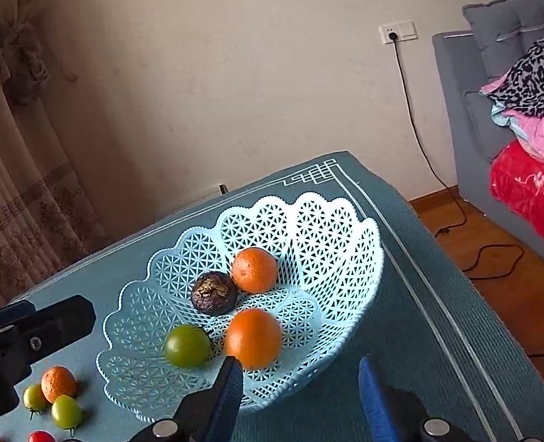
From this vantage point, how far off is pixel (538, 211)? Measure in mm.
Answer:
approx. 969 millimeters
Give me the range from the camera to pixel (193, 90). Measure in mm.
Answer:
approx. 1320 millimeters
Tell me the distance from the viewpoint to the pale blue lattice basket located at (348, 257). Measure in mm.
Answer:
approx. 241 millimeters
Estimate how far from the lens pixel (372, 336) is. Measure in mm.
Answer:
approx. 209 millimeters
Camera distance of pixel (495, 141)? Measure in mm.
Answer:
approx. 1203 millimeters
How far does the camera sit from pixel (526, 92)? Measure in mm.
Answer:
approx. 988 millimeters
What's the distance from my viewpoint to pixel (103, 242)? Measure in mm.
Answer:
approx. 1432 millimeters
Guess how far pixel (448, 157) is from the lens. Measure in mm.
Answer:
approx. 1547 millimeters
